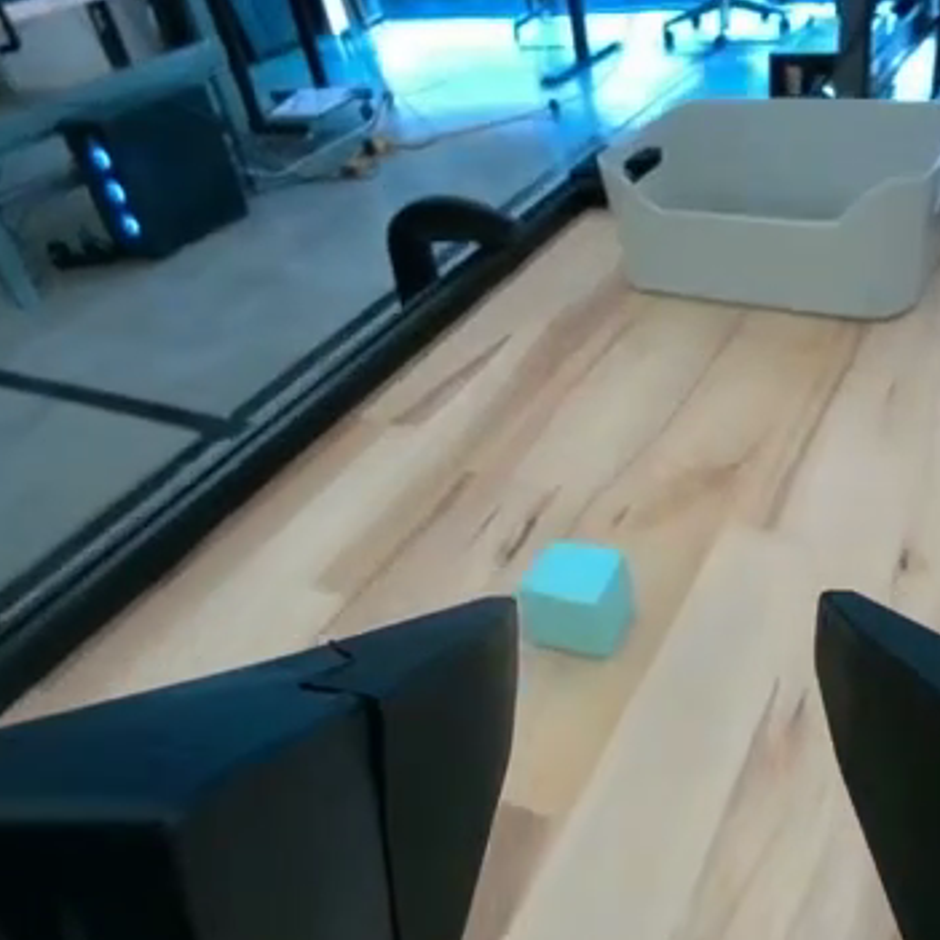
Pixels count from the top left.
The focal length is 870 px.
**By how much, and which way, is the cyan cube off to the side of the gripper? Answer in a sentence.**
The left/right displacement of the cyan cube relative to the tool tip is 1.3 centimeters to the left.

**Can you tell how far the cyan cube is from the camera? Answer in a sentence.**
The distance from the camera to the cyan cube comes out to 30.6 centimeters.

